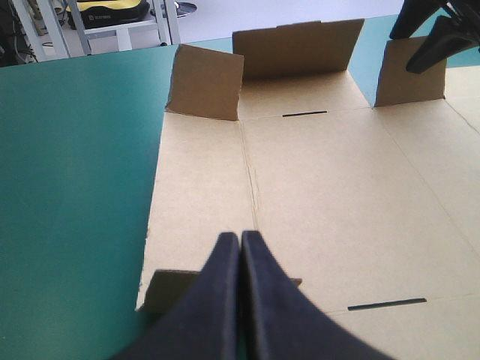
Where's the box seen at (x=361, y=194) relative to the claw, left or right?
Options: right | left
Answer: right
Robot, how far forward along the tool axis is the box seen at (x=361, y=194) from your fingertips?
Options: 47.8cm | 23.4cm
Answer: 23.4cm
